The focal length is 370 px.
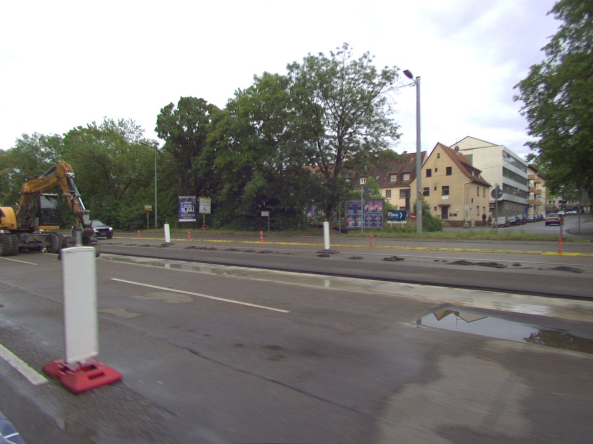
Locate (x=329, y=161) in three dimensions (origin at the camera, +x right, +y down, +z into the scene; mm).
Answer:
(2522, -4557, 28973)

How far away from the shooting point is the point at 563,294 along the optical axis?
23.5 ft

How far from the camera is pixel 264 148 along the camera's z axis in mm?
33824

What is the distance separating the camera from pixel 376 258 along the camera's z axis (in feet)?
44.5

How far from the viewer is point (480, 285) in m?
8.03

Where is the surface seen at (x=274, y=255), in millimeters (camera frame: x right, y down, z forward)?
(-925, 1358, 15582)

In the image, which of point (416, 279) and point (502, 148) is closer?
point (416, 279)

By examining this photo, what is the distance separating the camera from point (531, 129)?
2979 centimetres

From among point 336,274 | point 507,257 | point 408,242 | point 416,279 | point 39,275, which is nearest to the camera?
point 416,279

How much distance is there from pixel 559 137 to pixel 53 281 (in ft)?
107

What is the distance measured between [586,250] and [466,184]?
42.4 m

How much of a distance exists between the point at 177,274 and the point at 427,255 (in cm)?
900

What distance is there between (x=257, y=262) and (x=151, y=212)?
33890 mm

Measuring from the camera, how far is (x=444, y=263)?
11.8 meters

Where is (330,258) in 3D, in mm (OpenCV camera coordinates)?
(1214, 1297, 13703)

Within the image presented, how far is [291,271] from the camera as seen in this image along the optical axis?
11.0 meters

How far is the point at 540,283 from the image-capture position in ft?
26.8

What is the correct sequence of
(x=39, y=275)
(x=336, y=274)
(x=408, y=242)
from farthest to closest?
(x=408, y=242) → (x=39, y=275) → (x=336, y=274)

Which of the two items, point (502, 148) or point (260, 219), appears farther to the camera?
point (502, 148)

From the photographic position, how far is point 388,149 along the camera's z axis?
3208 centimetres

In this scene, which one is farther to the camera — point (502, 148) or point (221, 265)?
point (502, 148)

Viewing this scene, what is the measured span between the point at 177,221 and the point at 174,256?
92.0ft

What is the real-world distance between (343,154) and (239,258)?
2230 centimetres
